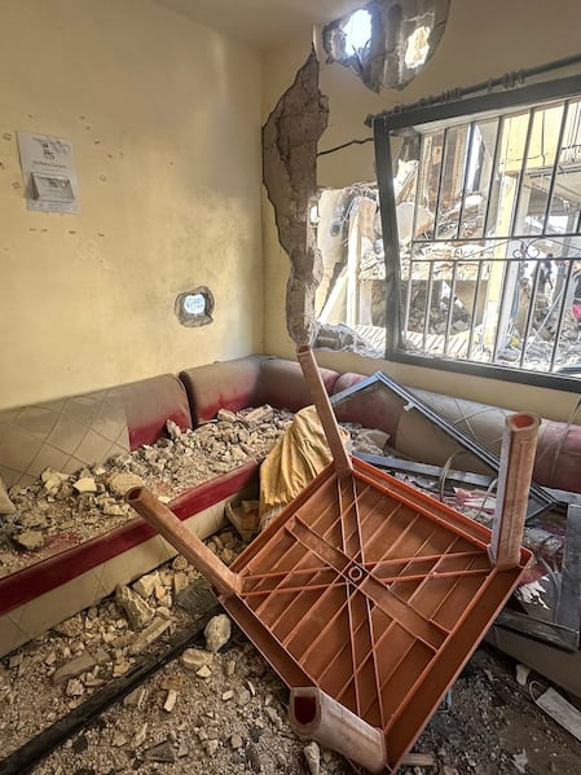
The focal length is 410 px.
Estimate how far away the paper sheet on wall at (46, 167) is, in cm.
200.6
